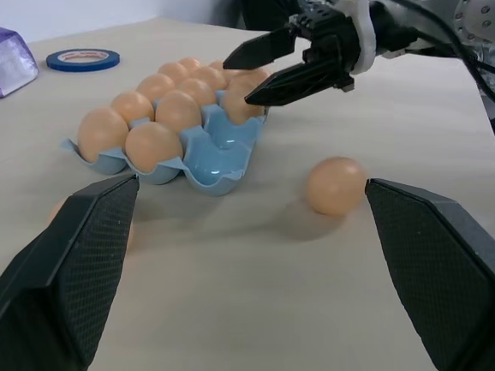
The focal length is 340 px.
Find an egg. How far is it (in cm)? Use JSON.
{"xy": [103, 131], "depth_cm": 25.8}
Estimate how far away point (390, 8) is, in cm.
27.7
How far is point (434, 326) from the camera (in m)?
0.069
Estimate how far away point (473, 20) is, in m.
0.271
